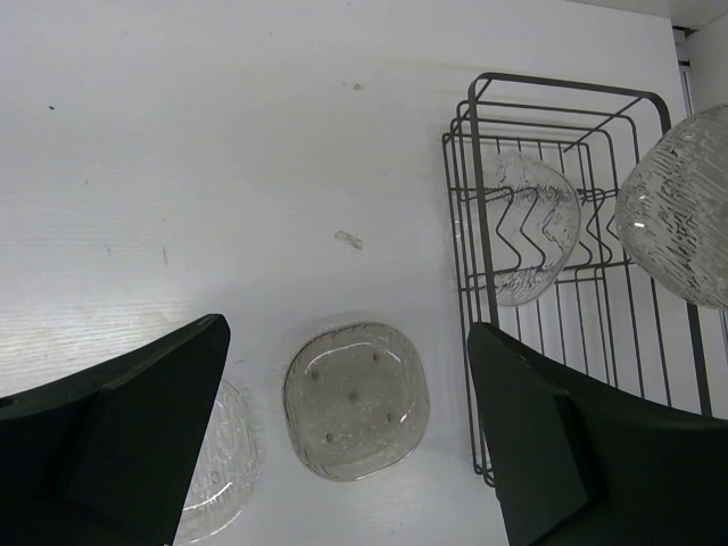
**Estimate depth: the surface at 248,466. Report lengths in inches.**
15.9 inches.

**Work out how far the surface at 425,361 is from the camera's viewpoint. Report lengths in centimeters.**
47.5 centimeters.

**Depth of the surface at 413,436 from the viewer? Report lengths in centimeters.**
46.1 centimeters.

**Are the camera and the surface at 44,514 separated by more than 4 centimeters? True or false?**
True.

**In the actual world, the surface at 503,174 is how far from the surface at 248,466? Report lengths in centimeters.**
37.4 centimeters.

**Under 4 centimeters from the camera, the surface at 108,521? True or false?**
False.

